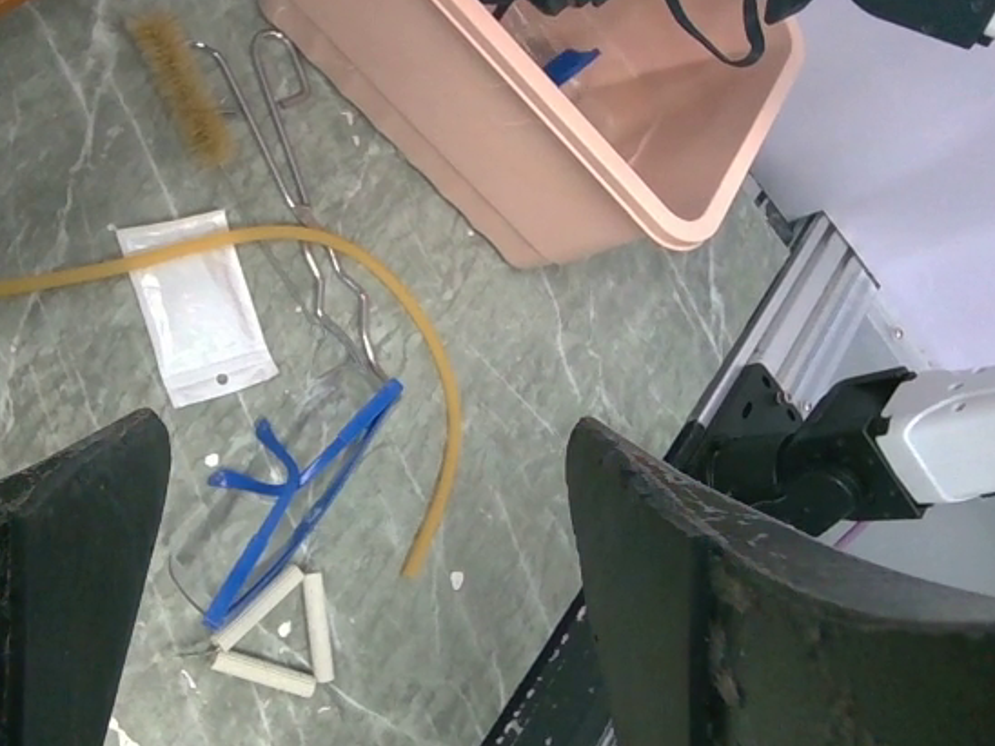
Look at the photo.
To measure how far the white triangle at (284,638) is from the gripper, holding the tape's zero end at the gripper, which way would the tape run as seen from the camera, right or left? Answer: left
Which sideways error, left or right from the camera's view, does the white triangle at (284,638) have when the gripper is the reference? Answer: left
